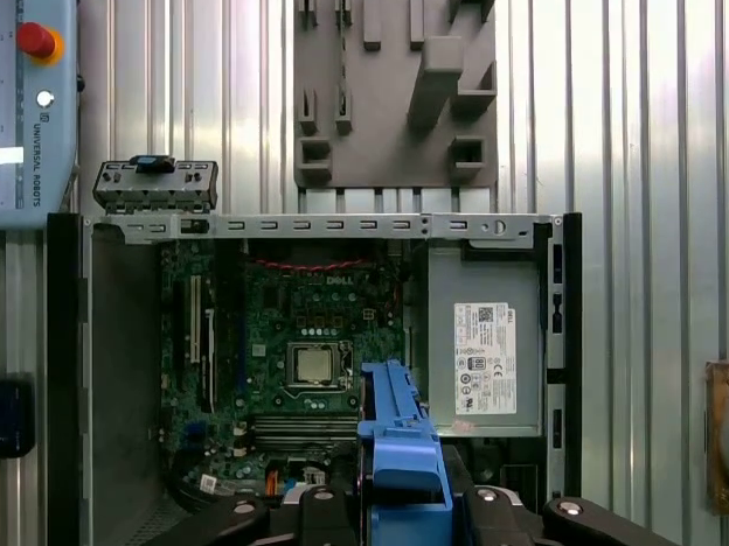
Input: Taking the point at (106, 189) as the reference, how far behind it is the point at (96, 154) in depth (centimetres)?
Output: 13.8 centimeters
Input: Taking the white sticker at pixel (485, 357) as the reference, how far behind it is the point at (381, 62) in depth (centimetres)?
Output: 15.3 centimeters
Input: In this picture, how far from the camera is the motherboard at pixel (299, 345) (centimetres)?
Output: 45.6 centimeters
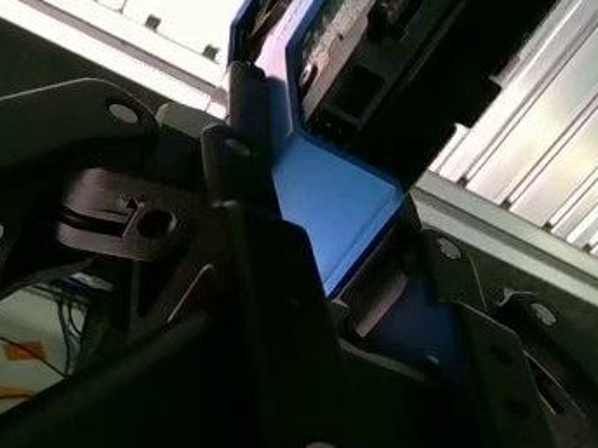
Input: Taking the point at (59, 238) as the reference, how far behind it is the point at (318, 32) in depth (centimetres)?
Output: 4.9 centimeters
Input: Taking the point at (79, 264) as the reference, how far behind it is the point at (445, 120) in depth (centimetres)?
Output: 2.2 centimeters
Input: In this picture, how far from the camera is the point at (491, 325) (centimetres)?
Output: 10.5 centimeters
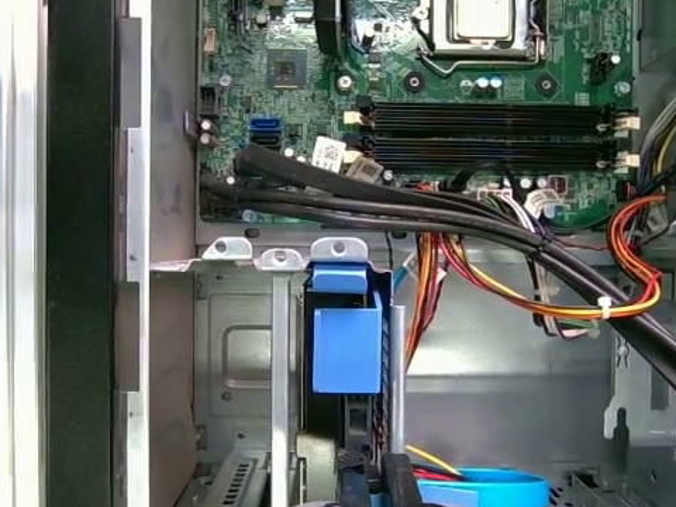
Input: Taking the disk at pixel (344, 341) as the reference, how far behind it is the point at (440, 144) in depth (centimetres)?
Output: 13.4 centimeters
Input: In this picture, how far from the camera is the point at (600, 68) (centimetres)?
Output: 30.2 centimeters
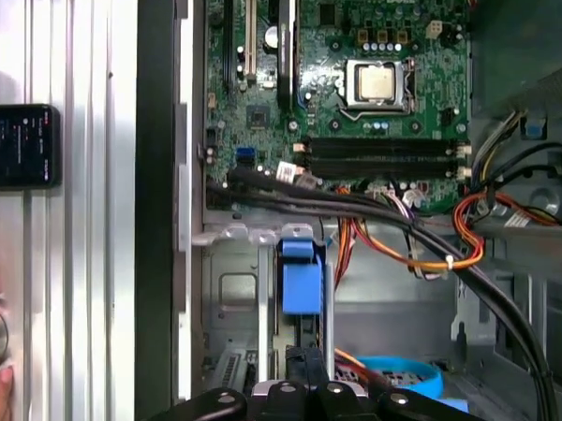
Input: In this picture, how far from the camera is the disk at pixel (300, 273) (centimetres)?
Output: 20.0 centimeters
